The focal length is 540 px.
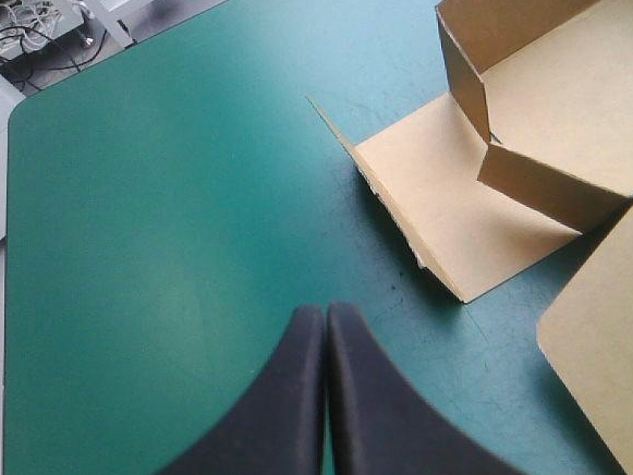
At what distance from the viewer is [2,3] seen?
218.5 centimetres

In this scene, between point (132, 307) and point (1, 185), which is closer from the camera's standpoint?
point (132, 307)

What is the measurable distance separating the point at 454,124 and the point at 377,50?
13.1cm

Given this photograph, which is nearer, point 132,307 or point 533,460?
point 533,460

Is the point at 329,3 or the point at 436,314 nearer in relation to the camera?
the point at 436,314

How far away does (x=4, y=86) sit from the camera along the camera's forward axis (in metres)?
1.658

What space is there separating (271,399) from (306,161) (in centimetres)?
44.8

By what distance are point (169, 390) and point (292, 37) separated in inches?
15.49

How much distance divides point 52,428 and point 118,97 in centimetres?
37.4

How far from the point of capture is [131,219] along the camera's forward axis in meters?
0.552

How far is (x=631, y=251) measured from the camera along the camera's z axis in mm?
303

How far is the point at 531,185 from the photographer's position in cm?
38.3

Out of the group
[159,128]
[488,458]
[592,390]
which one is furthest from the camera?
[159,128]

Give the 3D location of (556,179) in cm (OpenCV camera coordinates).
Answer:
(16.0, -3.9, 35.9)

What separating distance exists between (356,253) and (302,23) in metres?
0.303

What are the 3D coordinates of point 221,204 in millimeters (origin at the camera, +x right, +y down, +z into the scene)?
(-93, -33, 527)

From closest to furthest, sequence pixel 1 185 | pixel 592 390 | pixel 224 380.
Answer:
pixel 592 390, pixel 224 380, pixel 1 185

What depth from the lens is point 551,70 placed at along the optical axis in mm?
479

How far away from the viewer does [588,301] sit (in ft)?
1.056

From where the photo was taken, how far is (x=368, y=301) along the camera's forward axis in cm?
43.8

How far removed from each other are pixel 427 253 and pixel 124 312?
281mm

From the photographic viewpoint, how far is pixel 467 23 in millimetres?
441

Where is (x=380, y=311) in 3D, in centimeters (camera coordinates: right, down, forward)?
(5.1, 5.8, 43.1)
